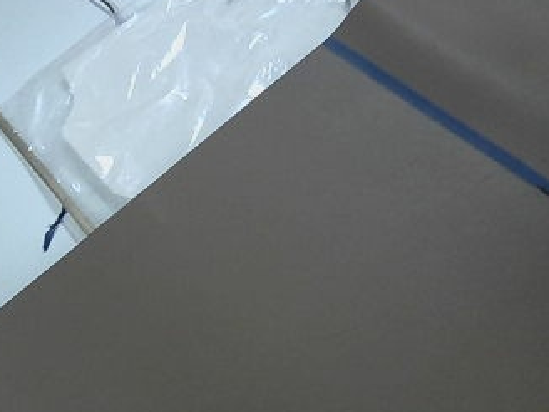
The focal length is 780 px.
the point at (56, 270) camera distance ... 56 cm
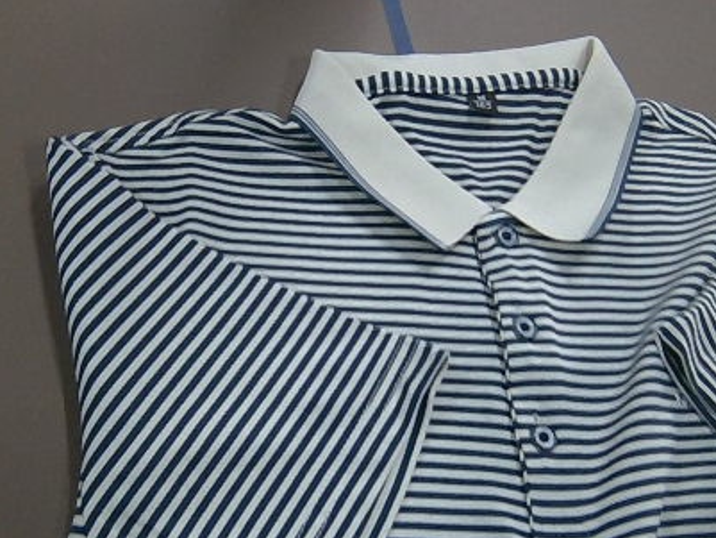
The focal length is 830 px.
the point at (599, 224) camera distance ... 40 cm
